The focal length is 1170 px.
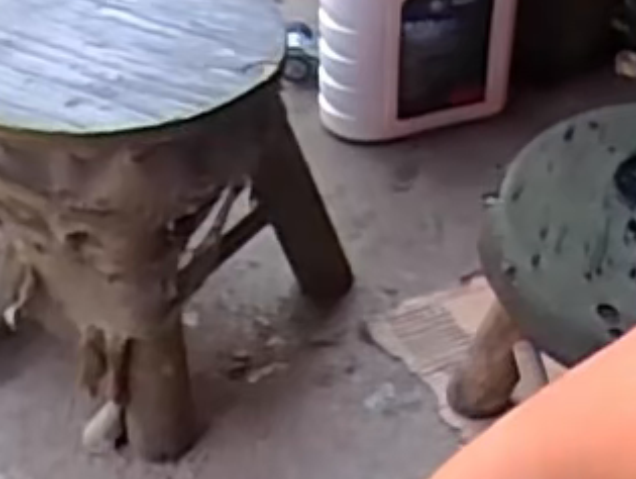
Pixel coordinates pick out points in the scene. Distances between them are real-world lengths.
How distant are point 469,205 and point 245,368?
11.97 inches

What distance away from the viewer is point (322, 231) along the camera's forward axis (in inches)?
38.93

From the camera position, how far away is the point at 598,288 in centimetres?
62.3

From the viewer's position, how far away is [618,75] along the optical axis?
4.410 ft

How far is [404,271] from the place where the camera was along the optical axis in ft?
3.440

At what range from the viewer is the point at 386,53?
1.153 m

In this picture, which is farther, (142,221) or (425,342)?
(425,342)

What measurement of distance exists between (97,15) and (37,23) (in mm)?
43

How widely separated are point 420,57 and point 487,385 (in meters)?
0.435

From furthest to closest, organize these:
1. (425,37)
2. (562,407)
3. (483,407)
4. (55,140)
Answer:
(425,37)
(483,407)
(55,140)
(562,407)

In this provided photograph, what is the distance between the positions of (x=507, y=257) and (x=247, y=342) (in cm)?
37.6

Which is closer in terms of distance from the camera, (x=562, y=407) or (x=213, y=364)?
(x=562, y=407)

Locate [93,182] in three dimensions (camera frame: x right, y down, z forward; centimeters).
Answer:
(-14.4, -3.7, 77.9)

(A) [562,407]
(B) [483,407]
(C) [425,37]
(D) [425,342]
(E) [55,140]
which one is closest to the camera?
(A) [562,407]

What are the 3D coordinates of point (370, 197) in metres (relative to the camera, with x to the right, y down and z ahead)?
(0.051, -0.041, 1.132)

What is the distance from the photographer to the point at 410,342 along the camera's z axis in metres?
0.968

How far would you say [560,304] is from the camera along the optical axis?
622mm

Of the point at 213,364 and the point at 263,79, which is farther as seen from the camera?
the point at 213,364

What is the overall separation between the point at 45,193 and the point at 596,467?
0.546m

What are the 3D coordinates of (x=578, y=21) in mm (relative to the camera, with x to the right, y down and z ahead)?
(320, -269, 1411)

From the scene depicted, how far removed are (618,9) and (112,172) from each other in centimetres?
86.5

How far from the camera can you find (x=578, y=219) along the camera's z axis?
67.5cm

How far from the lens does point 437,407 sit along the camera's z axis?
2.958 feet
